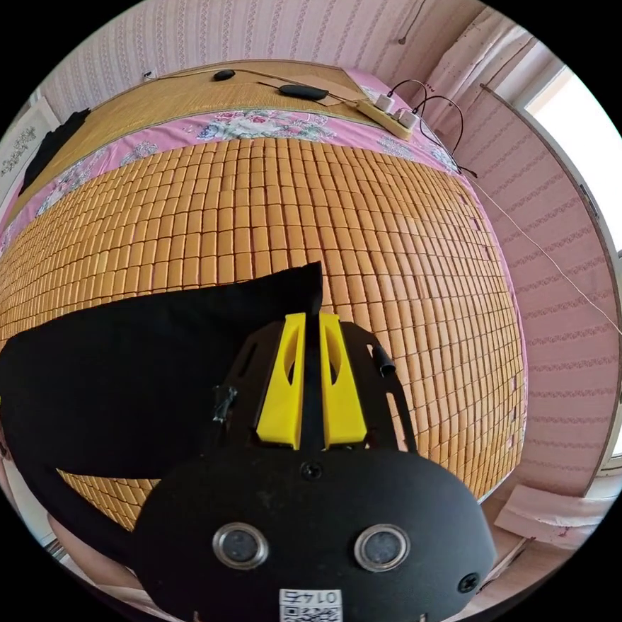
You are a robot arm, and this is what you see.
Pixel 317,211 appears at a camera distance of 22.5 cm.
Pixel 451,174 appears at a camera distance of 32.7 cm.
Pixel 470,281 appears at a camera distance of 25.3 cm.
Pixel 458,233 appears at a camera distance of 27.3 cm.
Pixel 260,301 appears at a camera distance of 18.3 cm.
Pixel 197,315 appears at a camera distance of 17.1 cm.
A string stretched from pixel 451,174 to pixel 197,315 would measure 56.2 cm.
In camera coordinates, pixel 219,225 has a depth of 19.8 cm.
